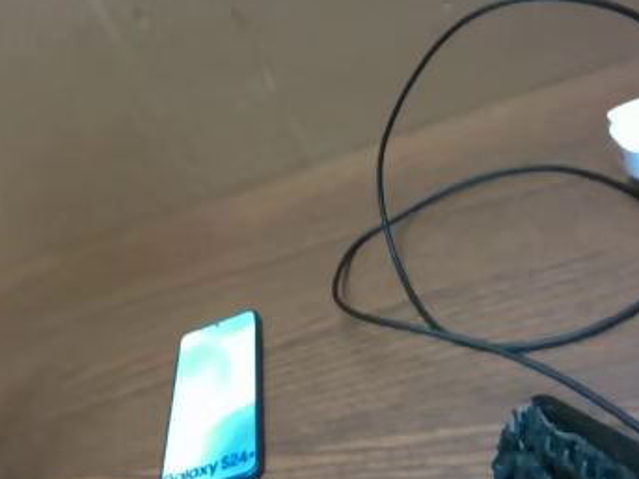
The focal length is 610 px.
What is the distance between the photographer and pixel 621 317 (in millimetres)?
387

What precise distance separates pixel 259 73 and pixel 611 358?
1.418ft

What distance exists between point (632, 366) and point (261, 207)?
398 millimetres

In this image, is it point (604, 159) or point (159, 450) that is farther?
point (604, 159)

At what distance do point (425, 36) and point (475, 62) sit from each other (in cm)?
5.8

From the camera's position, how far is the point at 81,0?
0.607 meters

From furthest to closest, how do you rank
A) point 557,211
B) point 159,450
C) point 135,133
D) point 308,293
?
1. point 135,133
2. point 308,293
3. point 557,211
4. point 159,450

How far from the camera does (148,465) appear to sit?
0.436m

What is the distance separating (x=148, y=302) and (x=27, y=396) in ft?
0.482

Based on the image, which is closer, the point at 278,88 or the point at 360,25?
the point at 360,25

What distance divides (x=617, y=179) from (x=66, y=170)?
1.965ft

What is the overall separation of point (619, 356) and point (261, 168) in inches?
17.38

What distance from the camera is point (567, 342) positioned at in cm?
38.9

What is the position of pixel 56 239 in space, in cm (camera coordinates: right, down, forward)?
(-36.6, 0.1, 80.1)

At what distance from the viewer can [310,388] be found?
43.8cm

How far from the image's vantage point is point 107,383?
528 millimetres

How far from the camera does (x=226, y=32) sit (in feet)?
2.037

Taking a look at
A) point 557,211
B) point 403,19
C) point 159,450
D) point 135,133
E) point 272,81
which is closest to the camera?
point 159,450

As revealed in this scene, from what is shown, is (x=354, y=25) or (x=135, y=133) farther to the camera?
(x=135, y=133)

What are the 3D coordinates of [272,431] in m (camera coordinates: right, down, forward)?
(-0.033, 0.130, 0.419)

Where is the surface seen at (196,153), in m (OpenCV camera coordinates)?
(-0.148, -0.102, 0.707)

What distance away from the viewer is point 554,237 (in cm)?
46.2

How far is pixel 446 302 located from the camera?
45.3cm
